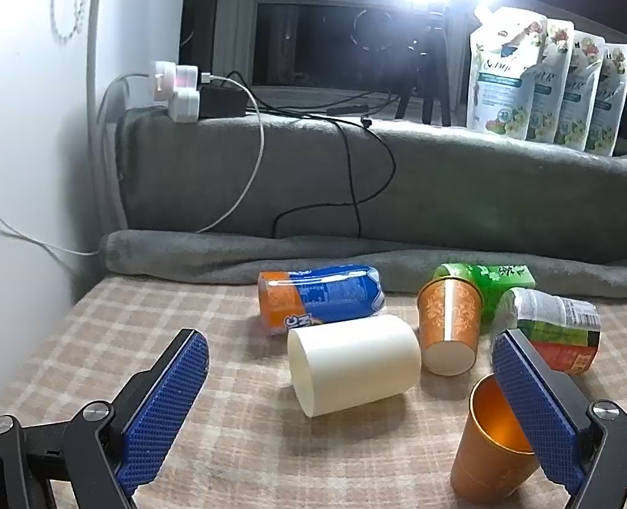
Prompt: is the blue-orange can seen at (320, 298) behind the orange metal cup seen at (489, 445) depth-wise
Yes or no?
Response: yes

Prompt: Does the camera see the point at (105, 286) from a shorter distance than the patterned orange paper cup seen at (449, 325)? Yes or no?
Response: no

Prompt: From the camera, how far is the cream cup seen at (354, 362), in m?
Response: ~0.269 m

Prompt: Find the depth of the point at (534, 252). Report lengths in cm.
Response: ~47.6 cm

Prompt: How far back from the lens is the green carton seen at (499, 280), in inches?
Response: ~15.3 in

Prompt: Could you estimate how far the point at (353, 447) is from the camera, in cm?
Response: ~26.2 cm

